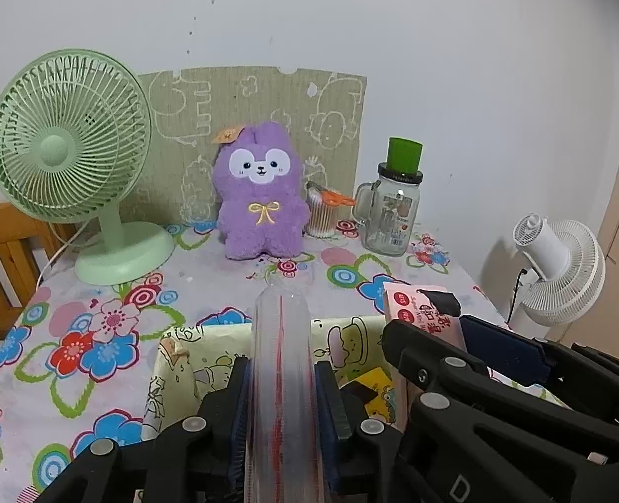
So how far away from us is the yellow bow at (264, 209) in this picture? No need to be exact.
425 millimeters

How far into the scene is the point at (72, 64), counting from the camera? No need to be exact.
197 millimeters

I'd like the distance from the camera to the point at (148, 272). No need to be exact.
395 millimeters

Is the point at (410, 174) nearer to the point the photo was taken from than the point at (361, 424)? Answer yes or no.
no

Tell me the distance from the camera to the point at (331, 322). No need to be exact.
206 millimeters

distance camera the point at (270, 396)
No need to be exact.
84 millimeters

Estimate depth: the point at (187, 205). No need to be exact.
528 millimeters

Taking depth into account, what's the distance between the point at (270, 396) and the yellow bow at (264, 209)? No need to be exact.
361 millimeters

